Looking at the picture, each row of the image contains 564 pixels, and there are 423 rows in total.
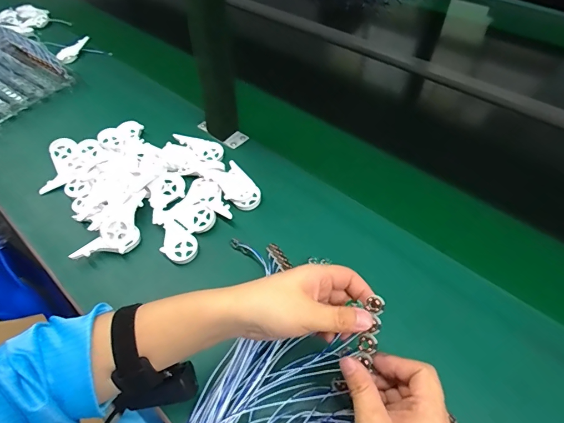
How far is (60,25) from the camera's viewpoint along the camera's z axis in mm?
957

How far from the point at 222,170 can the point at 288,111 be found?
0.175 m

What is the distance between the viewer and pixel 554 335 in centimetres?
57.1

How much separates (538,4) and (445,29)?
0.237 metres

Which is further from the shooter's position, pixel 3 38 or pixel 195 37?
pixel 3 38

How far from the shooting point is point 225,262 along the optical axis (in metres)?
0.531

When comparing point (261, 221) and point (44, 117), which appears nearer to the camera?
point (261, 221)

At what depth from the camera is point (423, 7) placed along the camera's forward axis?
3.778 ft

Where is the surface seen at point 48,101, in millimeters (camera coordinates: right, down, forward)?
(-484, -227, 744)

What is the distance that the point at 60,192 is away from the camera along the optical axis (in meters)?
0.589

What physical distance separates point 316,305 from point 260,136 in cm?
43.0

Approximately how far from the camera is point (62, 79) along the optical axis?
0.771 m

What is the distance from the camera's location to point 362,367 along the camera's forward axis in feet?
1.111

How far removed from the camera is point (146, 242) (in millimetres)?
532

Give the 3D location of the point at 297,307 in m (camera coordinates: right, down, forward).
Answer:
(0.013, 0.084, 0.334)

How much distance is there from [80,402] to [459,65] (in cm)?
140.7

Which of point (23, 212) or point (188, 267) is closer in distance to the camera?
point (188, 267)

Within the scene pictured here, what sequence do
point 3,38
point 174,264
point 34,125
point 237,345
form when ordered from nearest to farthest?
point 237,345 < point 174,264 < point 34,125 < point 3,38

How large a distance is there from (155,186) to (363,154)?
1.178ft

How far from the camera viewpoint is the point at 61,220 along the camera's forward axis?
561mm

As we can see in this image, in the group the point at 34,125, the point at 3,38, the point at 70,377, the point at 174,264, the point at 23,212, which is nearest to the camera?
the point at 70,377

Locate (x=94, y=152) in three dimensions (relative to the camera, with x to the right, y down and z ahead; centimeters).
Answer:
(-33.4, -10.4, 64.6)

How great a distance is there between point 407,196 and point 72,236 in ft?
1.787
